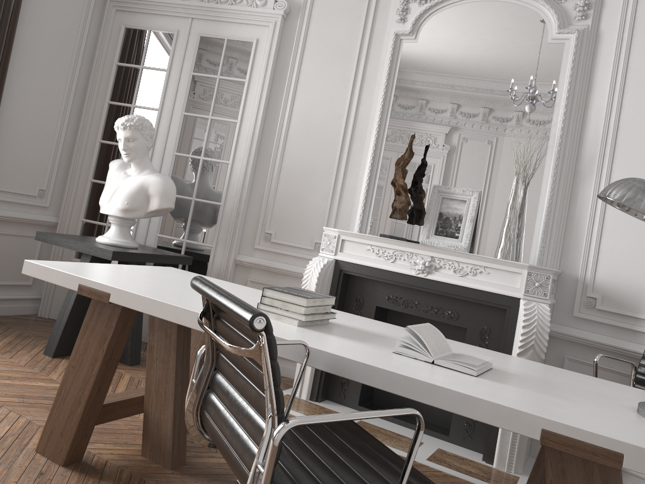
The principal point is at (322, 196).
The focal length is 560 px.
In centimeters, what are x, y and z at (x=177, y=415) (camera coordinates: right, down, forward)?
(-62, 94, 239)

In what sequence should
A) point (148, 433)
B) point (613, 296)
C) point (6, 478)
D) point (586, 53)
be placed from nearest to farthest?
point (6, 478), point (148, 433), point (613, 296), point (586, 53)

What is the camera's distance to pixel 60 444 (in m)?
2.22

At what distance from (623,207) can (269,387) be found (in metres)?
1.39

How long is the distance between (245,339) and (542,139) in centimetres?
294

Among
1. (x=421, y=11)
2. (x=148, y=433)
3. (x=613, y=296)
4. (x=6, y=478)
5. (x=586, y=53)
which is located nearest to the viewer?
(x=6, y=478)

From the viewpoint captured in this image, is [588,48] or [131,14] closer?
[588,48]

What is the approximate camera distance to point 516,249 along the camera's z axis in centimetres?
358

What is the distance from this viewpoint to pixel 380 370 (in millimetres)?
1581

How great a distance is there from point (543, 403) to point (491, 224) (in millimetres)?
2250

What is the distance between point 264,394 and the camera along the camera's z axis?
1158mm

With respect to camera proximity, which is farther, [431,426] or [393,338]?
[431,426]

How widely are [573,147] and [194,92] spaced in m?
2.85

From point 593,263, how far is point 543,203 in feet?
1.52

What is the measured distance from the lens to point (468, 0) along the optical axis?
3.97 metres

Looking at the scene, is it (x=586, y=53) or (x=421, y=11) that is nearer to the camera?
(x=586, y=53)

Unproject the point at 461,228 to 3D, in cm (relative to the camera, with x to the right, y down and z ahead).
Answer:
(93, 21, 371)

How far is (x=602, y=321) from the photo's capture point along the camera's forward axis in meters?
3.25

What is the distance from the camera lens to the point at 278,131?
4.37m

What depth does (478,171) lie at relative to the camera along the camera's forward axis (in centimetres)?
376

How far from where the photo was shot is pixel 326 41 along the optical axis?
4.38 m

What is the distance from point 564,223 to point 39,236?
3440 millimetres

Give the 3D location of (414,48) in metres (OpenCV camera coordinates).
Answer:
(0.68, -1.09, 4.11)
